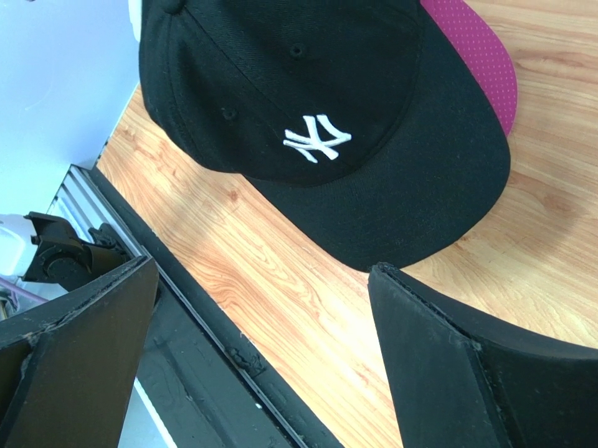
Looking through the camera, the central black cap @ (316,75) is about 0.21 m away.
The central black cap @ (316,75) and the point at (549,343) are 0.17 m apart.
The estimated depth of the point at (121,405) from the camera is 0.11 m.
